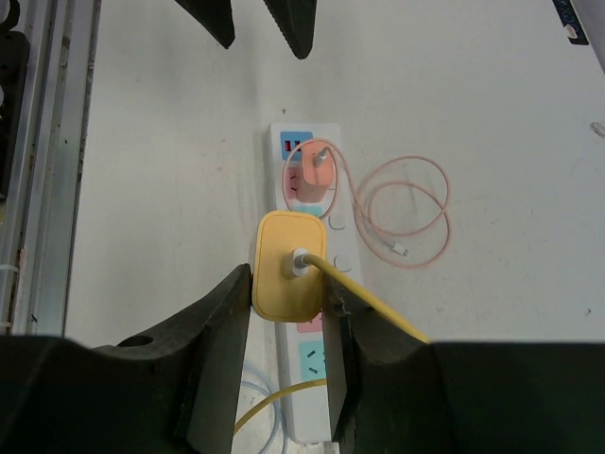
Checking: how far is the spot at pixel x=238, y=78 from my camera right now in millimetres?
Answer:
432 millimeters
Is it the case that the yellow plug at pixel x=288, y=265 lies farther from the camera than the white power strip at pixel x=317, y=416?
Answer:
no
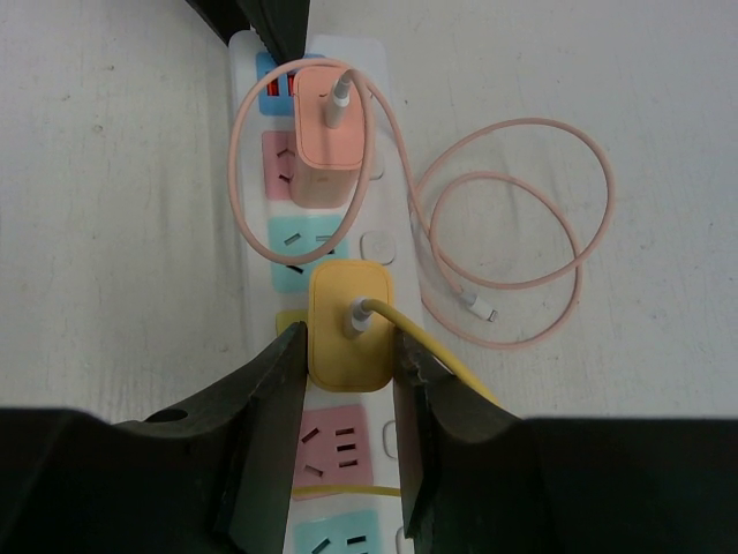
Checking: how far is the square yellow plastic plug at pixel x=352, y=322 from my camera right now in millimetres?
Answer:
137 millimeters
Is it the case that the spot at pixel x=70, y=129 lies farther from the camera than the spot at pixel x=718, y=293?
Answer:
no
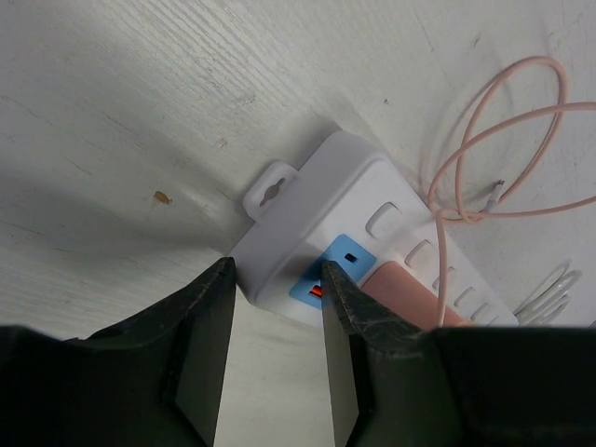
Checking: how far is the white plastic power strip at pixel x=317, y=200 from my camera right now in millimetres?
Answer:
137 millimeters
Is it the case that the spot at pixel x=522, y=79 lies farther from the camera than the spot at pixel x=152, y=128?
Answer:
yes
